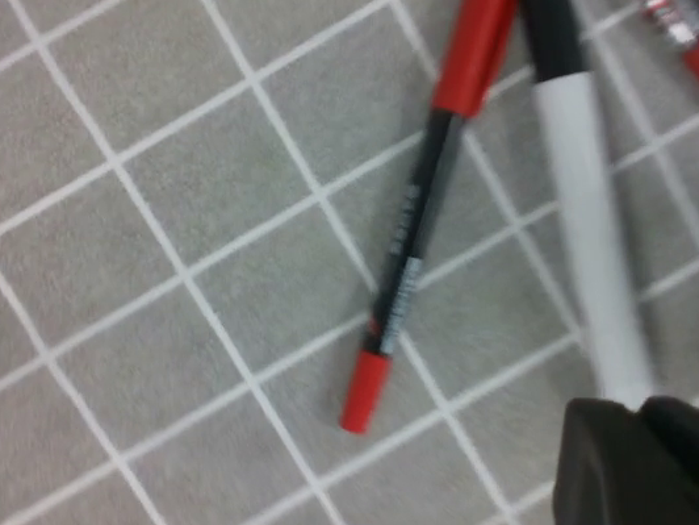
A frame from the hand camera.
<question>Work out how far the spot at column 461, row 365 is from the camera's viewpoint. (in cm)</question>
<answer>24.9 centimetres</answer>
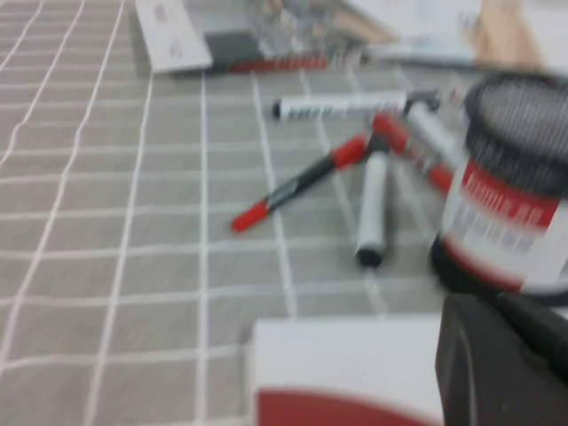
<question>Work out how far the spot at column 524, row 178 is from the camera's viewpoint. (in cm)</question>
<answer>24.5 centimetres</answer>
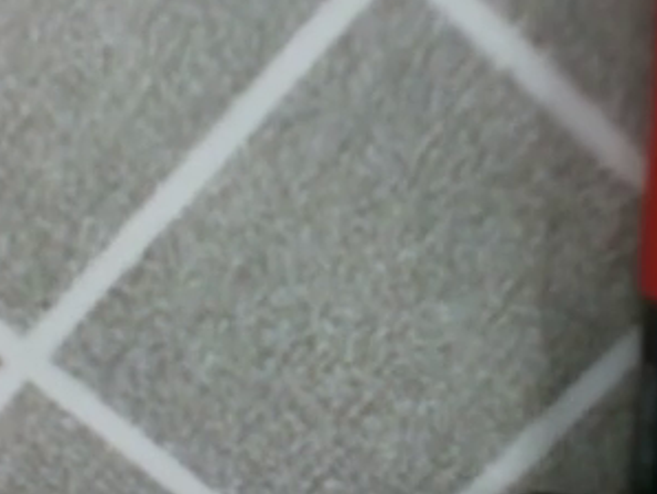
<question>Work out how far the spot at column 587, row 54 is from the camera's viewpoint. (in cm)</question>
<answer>11.1 centimetres</answer>
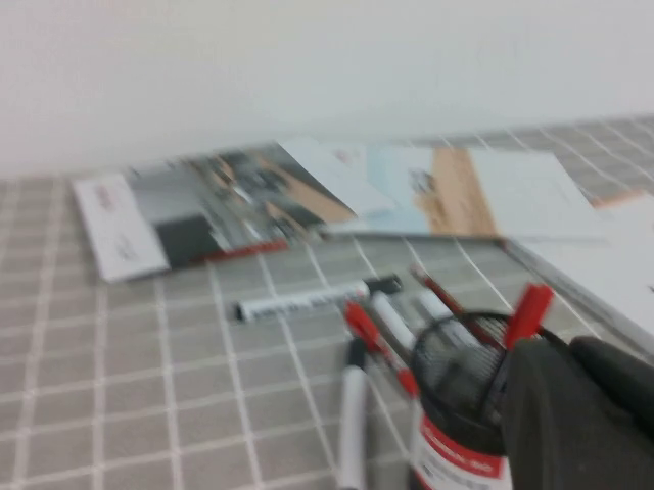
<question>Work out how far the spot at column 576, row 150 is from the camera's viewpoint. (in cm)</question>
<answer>79.1 centimetres</answer>
